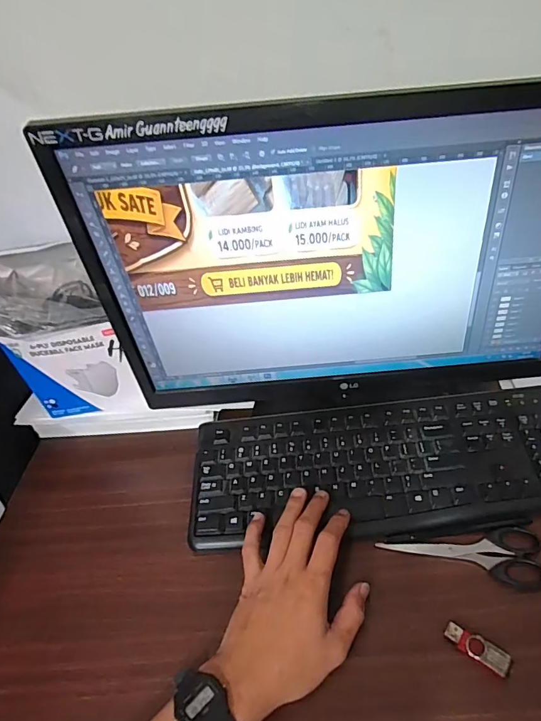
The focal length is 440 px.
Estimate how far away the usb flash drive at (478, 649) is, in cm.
35.7
